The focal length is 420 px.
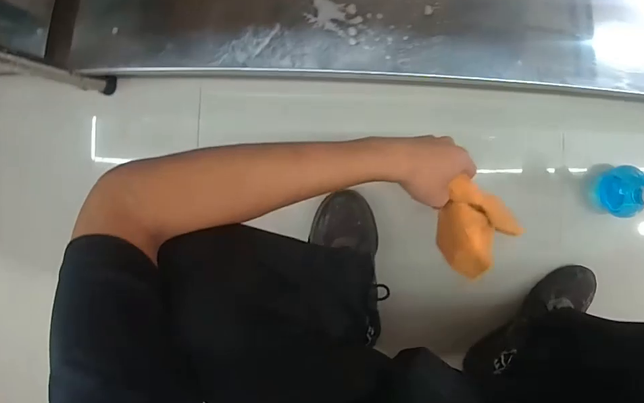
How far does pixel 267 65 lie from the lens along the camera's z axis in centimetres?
50.1

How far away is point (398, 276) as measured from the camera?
2.134 ft

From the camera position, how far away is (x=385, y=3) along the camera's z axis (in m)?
0.472

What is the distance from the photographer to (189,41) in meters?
0.519

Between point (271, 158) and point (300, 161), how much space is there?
0.023 m

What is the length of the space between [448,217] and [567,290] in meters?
0.293

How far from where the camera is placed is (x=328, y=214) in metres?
0.600

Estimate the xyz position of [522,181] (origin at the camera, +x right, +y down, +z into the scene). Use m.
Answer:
(0.468, -0.039, 0.892)

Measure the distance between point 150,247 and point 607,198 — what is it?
644mm

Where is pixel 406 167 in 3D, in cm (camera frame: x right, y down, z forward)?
(7.2, -2.9, 35.1)

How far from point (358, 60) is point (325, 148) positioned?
0.210 m

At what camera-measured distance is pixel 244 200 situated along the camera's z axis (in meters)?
0.282

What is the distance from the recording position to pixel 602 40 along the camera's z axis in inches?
38.84

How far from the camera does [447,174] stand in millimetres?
380

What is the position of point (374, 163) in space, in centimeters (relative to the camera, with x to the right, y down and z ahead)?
(4.3, -3.1, 33.8)

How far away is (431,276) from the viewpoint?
2.170 ft

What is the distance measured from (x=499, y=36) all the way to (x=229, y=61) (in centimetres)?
119.5
